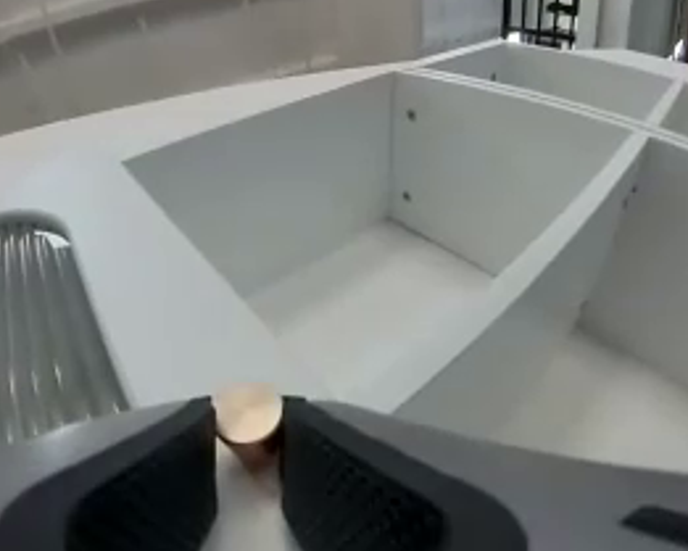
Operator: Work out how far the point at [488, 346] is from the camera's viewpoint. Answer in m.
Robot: 0.197 m
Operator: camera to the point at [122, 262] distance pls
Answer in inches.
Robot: 7.5 in
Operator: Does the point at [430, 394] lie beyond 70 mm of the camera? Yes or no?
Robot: yes
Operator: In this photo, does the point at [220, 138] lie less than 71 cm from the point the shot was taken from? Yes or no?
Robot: yes
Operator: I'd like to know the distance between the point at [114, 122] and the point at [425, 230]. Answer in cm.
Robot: 119.4 cm
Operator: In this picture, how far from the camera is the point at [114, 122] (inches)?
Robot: 47.0 in
